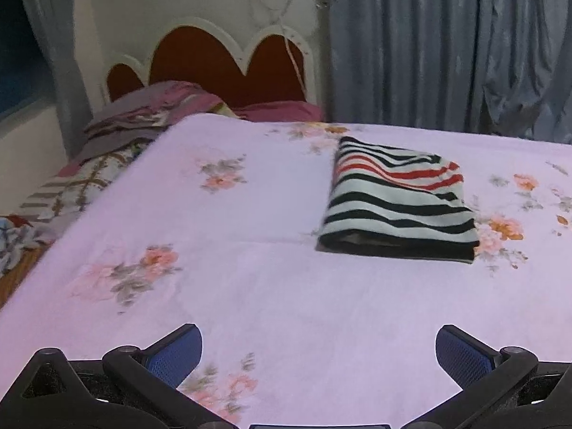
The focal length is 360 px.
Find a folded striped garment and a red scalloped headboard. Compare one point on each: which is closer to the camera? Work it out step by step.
Folded striped garment: pixel (398, 203), depth ~ 51.3 cm
Red scalloped headboard: pixel (225, 65), depth ~ 175.1 cm
Depths: 51.3 < 175.1
Closer: folded striped garment
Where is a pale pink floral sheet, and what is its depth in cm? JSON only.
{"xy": [273, 293], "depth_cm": 47.8}
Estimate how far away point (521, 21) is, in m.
1.295
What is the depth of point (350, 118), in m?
1.849
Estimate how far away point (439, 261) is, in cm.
49.9
